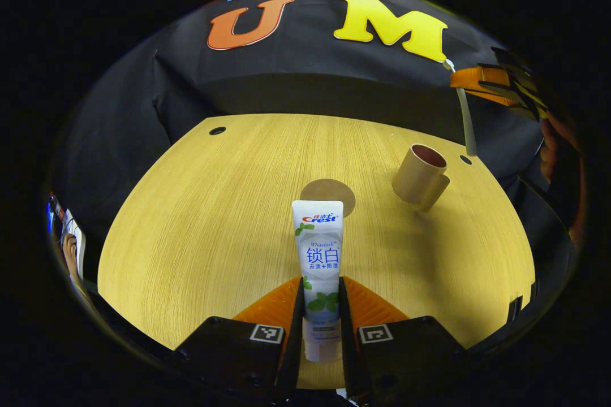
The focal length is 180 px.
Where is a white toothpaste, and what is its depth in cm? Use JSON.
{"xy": [318, 249], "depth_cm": 12.8}
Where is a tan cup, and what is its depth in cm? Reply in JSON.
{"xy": [420, 175], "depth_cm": 25.8}
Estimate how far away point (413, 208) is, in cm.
29.5
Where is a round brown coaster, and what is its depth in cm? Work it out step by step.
Location: (328, 194)
Opposite edges: (306, 184), (355, 204)
Span in pixels = √((355 − 306)² + (204 − 184)²) = 53 px
Physical span ≈ 9.0 cm
Depth = focal length × physical span / span in pixels = 180 × 9.0 / 53 = 30.6 cm
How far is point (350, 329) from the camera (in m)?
0.074
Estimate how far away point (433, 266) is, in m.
0.224
